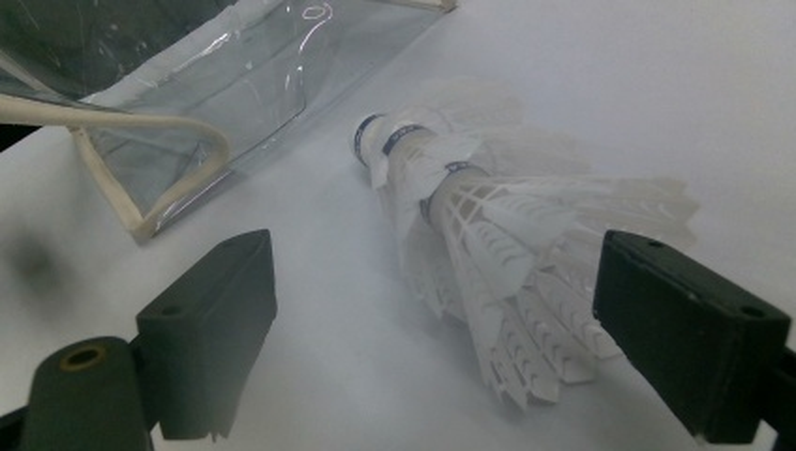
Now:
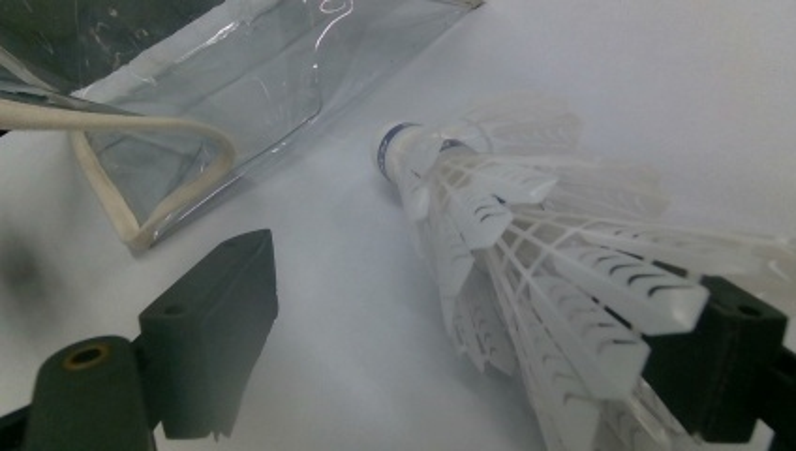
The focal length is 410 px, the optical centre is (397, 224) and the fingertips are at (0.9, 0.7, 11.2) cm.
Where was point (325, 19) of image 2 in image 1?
[308, 26]
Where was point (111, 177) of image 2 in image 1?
[116, 176]
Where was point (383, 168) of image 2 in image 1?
[359, 153]
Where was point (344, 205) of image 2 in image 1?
[327, 191]
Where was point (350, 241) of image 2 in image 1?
[332, 222]
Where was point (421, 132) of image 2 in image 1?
[388, 118]
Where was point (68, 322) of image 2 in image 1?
[80, 305]
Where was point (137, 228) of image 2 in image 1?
[141, 219]
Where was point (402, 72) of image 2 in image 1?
[380, 71]
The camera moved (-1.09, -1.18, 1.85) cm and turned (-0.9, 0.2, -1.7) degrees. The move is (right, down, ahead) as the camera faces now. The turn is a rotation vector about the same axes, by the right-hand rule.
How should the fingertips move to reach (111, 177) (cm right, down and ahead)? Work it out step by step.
Same point in image 1: (116, 176)
Lens distortion: small
Corrected for the turn = (116, 176) rotated by (0.9, -0.2, 1.7) degrees = (115, 161)
Disparity in y = 161 - 177 = -16 px
Pixels from centre = 161 - 224 = -63 px
Depth = (focal length · move down - pixels from centre · move ahead) / disparity = (410 · (-1.18) - (-63) · 1.85) / (-16) = (-483.8 - (-116.55)) / (-16) = -367.25 / (-16) = 23.0 cm
Right of the camera ≈ -16.3 cm
Down from the camera ≈ -2.7 cm
From the fingertips = (right, down, depth) - fingertips = (-16.3, -2.7, 23.0) - (0.9, 0.7, 11.2) = (-17.2, -3.4, 11.8) cm
Between the fingers? no
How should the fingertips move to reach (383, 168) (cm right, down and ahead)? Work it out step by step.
Same point in image 1: (359, 153)
Lens distortion: small
Corrected for the turn = (359, 153) rotated by (0.9, -0.2, 1.7) degrees = (360, 145)
Disparity in x = 360 - 383 = -23 px
Pixels from centre = 360 - 397 = -37 px
Depth = (focal length · move right - pixels from centre · move ahead) / disparity = (410 · (-1.09) - (-37) · 1.85) / (-23) = (-446.9 - (-68.45)) / (-23) = -378.45 / (-23) = 16.5 cm
Right of the camera = (x - centre x) · depth / focal length = (383 - 397) · 16.5 / 410 = -0.6 cm
Down from the camera = (y - centre y) · depth / focal length = (168 - 224) · 16.5 / 410 = -2.3 cm
From the fingertips = (right, down, depth) - fingertips = (-0.6, -2.3, 16.5) - (0.9, 0.7, 11.2) = (-1.5, -3.0, 5.3) cm
Between the fingers? no
